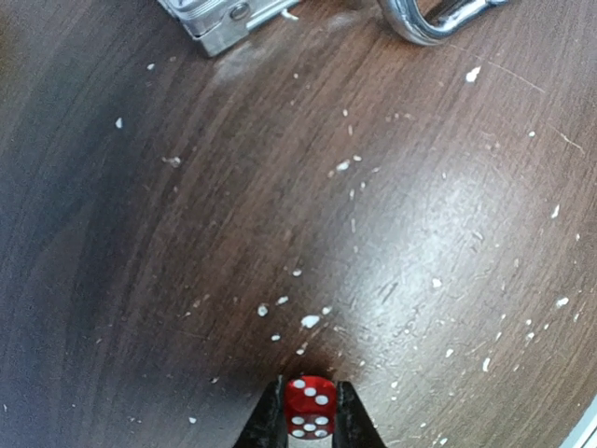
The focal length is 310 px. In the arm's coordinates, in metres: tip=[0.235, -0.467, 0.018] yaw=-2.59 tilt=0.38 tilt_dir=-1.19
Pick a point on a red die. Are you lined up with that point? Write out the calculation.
Red die: at (310, 396)
Going straight down, the gripper lands at: (309, 396)
Error right in the picture ≈ 0.000 m
Error up in the picture ≈ 0.005 m
Picture right, in the arm's axes = (cos(yaw), sin(yaw)) = (cos(-2.59), sin(-2.59)) = (-0.852, -0.524)
Picture up, in the arm's axes = (-sin(yaw), cos(yaw)) = (0.524, -0.852)
Move = error right · picture right + error up · picture up = 0.000 · (-0.852, -0.524) + 0.005 · (0.524, -0.852) = (0.003, -0.004) m
Goal = tip + move = (0.235, -0.467) + (0.003, -0.004) = (0.238, -0.471) m
Length of the move = √(0.003² + (-0.004)²) = 0.005 m
Lined up (within 0.02 m)? 0.005 < 0.02, so yes
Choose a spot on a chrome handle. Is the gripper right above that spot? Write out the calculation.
Chrome handle: at (427, 30)
Going straight down, the gripper lands at: (309, 396)
Error right in the picture ≈ 0.036 m
Error up in the picture ≈ 0.118 m
Picture right, in the arm's axes = (cos(yaw), sin(yaw)) = (cos(-2.59), sin(-2.59)) = (-0.852, -0.524)
Picture up, in the arm's axes = (-sin(yaw), cos(yaw)) = (0.524, -0.852)
Move = error right · picture right + error up · picture up = 0.036 · (-0.852, -0.524) + 0.118 · (0.524, -0.852) = (0.031, -0.119) m
Goal = tip + move = (0.235, -0.467) + (0.031, -0.119) = (0.266, -0.586) m
Length of the move = √(0.031² + (-0.119)²) = 0.123 m
Lined up (within 0.02 m)? 0.123 ≥ 0.02, so no
